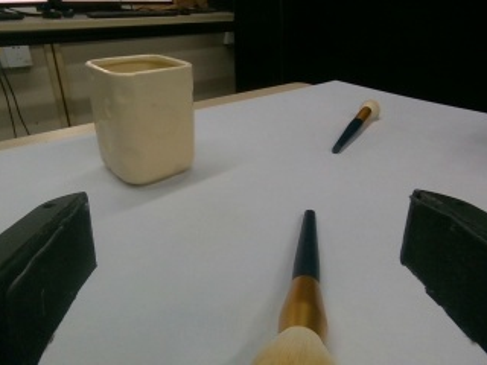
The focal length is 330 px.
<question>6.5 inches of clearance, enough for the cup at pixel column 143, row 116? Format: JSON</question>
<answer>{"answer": true}</answer>
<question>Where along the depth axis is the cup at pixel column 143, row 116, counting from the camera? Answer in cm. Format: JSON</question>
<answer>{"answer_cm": 28.7}</answer>
